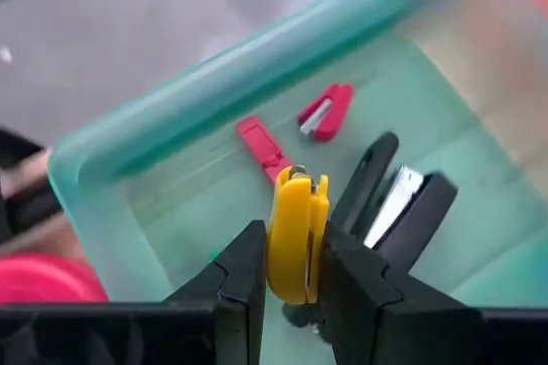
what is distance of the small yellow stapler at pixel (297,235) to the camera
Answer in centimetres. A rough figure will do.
9 cm from the camera.

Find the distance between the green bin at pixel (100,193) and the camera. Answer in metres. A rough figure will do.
It's 0.19 m away.

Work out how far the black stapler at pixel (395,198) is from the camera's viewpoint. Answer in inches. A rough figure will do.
About 7 in from the camera.

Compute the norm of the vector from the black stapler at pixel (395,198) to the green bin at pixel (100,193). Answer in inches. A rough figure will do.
It comes to 7 in.

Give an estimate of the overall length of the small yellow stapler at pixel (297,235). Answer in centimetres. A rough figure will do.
4 cm.

